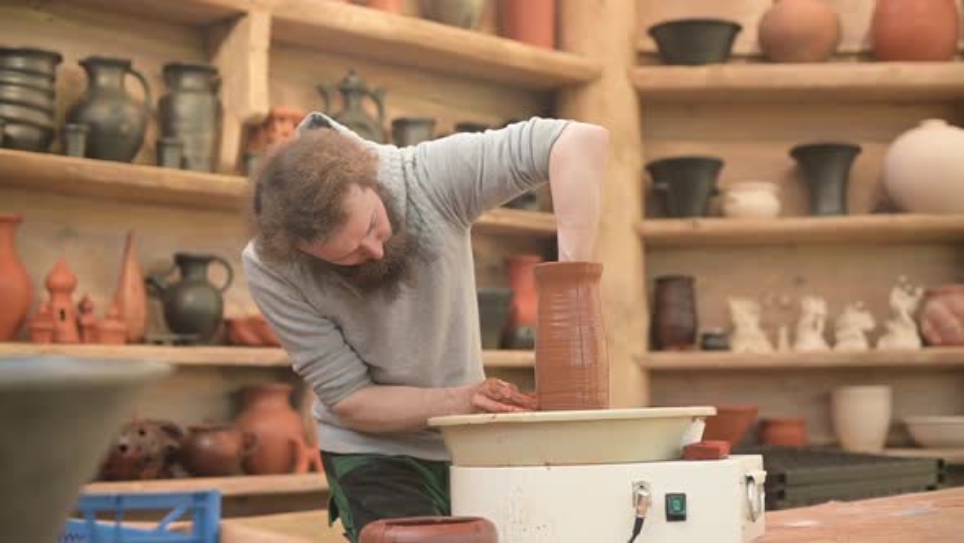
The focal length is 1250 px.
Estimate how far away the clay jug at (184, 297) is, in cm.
362.9
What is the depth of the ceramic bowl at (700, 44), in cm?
458.6
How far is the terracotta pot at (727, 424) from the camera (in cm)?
393.4
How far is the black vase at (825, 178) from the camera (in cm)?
461.3
